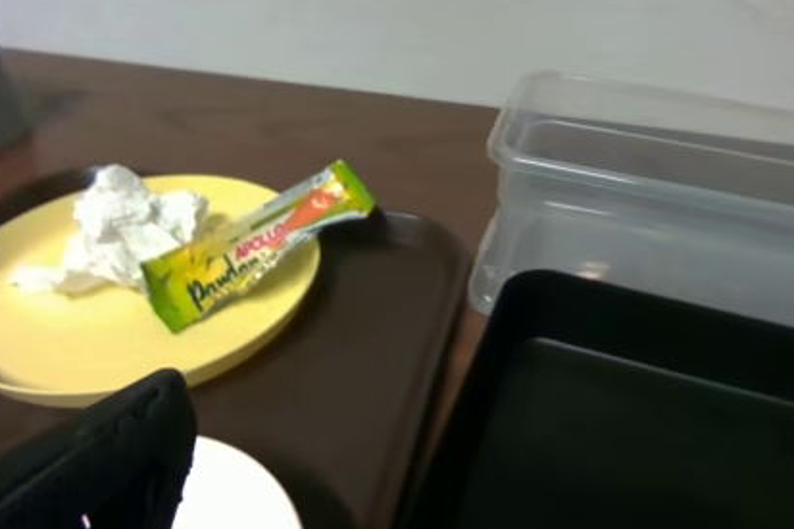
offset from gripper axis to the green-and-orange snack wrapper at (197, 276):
16 centimetres left, 11 centimetres down
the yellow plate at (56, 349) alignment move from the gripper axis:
21 centimetres left, 13 centimetres down
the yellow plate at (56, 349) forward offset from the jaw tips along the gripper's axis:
17 centimetres
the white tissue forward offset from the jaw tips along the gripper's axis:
23 centimetres
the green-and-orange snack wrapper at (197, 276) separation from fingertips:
29 centimetres
